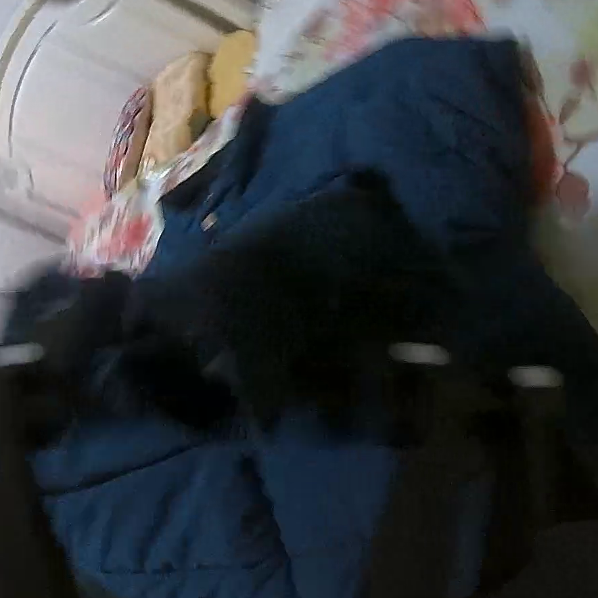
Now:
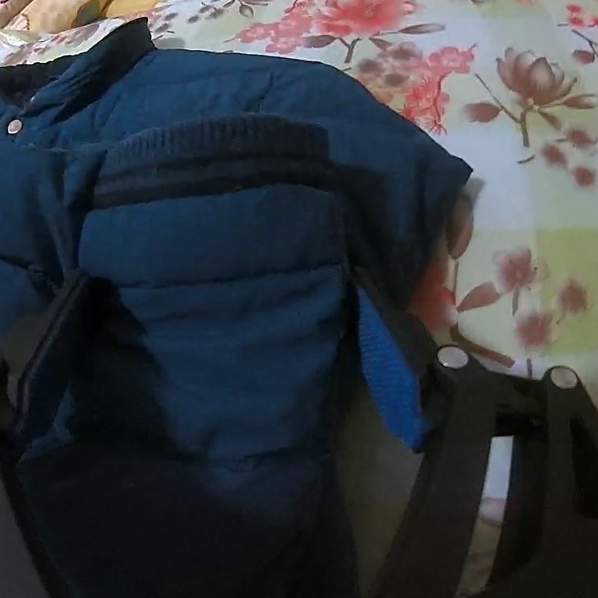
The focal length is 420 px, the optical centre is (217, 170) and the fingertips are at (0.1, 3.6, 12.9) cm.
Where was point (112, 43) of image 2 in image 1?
[246, 124]
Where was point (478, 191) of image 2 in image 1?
[529, 41]
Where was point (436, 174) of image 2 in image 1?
[494, 52]
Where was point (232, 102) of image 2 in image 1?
[351, 102]
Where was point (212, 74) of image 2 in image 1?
[326, 95]
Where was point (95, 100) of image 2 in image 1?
[260, 167]
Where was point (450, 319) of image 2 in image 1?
[559, 133]
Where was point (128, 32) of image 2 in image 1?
[252, 110]
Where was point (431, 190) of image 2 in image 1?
[497, 65]
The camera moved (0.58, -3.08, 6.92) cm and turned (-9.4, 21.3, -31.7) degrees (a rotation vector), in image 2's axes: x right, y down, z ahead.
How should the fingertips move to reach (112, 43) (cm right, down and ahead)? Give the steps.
Match in image 1: (246, 124)
Lens distortion: too large to triangulate
Depth by eye ≈ 29.8 cm
Right of the camera ≈ -7.9 cm
Down from the camera ≈ -9.5 cm
From the fingertips = (right, down, depth) - fingertips = (-7.9, -9.5, 29.8) - (0.1, 3.6, 12.9) = (-8.0, -13.1, 16.9) cm
Between the fingers? no
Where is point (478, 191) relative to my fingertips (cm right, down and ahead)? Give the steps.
Match in image 1: (529, 41)
Lens distortion: too large to triangulate
Depth by eye ≈ 16.4 cm
Right of the camera ≈ 11.9 cm
Down from the camera ≈ 1.0 cm
From the fingertips = (right, down, depth) - fingertips = (11.9, 1.0, 16.4) - (0.1, 3.6, 12.9) = (11.8, -2.6, 3.5) cm
Between the fingers? no
